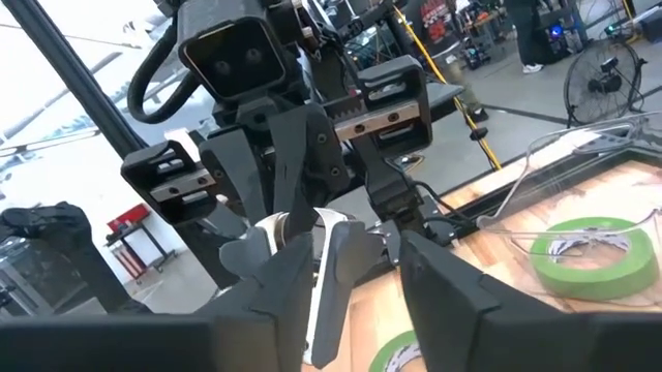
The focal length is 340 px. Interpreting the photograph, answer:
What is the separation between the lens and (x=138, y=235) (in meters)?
5.495

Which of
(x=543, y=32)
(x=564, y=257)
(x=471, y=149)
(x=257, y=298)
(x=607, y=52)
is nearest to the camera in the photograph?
(x=257, y=298)

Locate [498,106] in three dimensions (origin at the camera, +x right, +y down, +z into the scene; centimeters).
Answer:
(200.5, -95.8, 392.8)

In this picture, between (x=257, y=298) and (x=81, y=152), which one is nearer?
(x=257, y=298)

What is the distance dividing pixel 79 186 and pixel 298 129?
229.03 inches

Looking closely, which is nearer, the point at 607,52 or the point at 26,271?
the point at 607,52

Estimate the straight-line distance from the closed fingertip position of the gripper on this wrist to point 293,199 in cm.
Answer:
5.4

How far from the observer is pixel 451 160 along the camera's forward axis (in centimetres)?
324.6

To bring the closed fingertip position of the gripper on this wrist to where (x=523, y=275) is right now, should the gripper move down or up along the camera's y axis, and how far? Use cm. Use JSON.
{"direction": "down", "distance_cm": 10.0}

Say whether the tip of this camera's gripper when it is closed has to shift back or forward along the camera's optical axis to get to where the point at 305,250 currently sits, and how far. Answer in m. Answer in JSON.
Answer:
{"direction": "back", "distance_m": 0.022}

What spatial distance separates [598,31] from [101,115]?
523.1 cm

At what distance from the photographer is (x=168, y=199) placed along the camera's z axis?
0.712 feet

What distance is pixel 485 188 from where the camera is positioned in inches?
27.58

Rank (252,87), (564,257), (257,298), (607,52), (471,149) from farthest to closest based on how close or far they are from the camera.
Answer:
(471,149) > (607,52) > (564,257) > (252,87) > (257,298)

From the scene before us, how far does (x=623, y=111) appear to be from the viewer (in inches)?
86.28

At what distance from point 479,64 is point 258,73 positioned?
6.143 metres

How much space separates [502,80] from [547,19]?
3.090 ft

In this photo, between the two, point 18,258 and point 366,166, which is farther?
point 18,258

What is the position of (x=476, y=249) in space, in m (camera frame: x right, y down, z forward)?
(0.245, 0.101, 0.552)

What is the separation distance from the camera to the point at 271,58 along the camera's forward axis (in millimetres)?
181

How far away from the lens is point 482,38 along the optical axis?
17.460 ft

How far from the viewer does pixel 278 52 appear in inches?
7.07

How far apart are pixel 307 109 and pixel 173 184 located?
0.100 meters

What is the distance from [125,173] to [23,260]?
20.462ft

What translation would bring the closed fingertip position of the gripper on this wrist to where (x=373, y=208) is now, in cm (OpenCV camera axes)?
(7.1, 1.6, 48.1)

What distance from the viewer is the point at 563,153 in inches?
24.79

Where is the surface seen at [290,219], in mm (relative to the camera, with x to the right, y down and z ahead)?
(-16, 14, 148)
